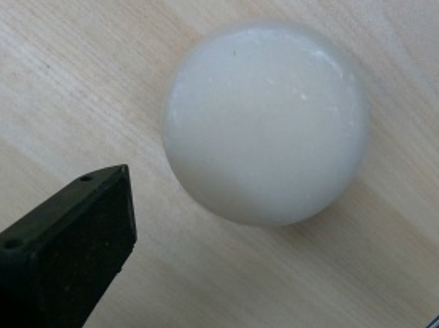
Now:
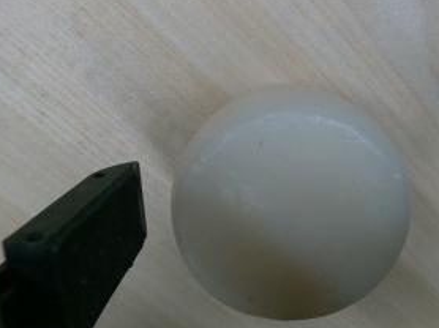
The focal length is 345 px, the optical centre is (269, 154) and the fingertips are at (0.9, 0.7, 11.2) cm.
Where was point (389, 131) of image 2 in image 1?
[352, 68]
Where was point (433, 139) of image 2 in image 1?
[394, 78]
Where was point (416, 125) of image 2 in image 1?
[377, 66]
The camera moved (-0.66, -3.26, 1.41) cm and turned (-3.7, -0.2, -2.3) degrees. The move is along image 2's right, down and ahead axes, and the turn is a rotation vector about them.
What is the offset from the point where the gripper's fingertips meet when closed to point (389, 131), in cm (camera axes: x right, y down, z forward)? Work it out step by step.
Match in image 1: (352, 68)
Lens distortion: small
With the camera's turn undone = (352, 68) rotated by (3.7, 0.2, 2.3) degrees = (359, 47)
Disparity in y = 47 - 131 = -84 px
Pixels from centre = 47 - 154 = -107 px
Depth = (focal length · move down - pixels from centre · move ahead) / disparity = (345 · (-3.26) - (-107) · 1.41) / (-84) = (-1124.7 - (-150.87)) / (-84) = -973.83 / (-84) = 11.6 cm
Right of the camera = (x - centre x) · depth / focal length = (389 - 269) · 11.6 / 345 = 4.0 cm
Down from the camera = (y - centre y) · depth / focal length = (131 - 154) · 11.6 / 345 = -0.8 cm
From the fingertips = (right, down, depth) - fingertips = (4.0, -0.8, 11.6) - (0.9, 0.7, 11.2) = (3.1, -1.5, 0.4) cm
Would closing now pinch that exact spot? maybe
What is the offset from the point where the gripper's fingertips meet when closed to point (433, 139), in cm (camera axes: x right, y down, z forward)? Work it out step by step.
Match in image 1: (394, 78)
Lens distortion: small
With the camera's turn undone = (394, 78) rotated by (3.7, 0.2, 2.3) degrees = (401, 59)
Disparity in y = 59 - 139 = -80 px
Pixels from centre = 59 - 154 = -95 px
Depth = (focal length · move down - pixels from centre · move ahead) / disparity = (345 · (-3.26) - (-95) · 1.41) / (-80) = (-1124.7 - (-133.95)) / (-80) = -990.75 / (-80) = 12.4 cm
Right of the camera = (x - centre x) · depth / focal length = (433 - 269) · 12.4 / 345 = 5.9 cm
Down from the camera = (y - centre y) · depth / focal length = (139 - 154) · 12.4 / 345 = -0.5 cm
From the fingertips = (right, down, depth) - fingertips = (5.9, -0.5, 12.4) - (0.9, 0.7, 11.2) = (5.0, -1.2, 1.2) cm
Would closing now pinch that exact spot? no
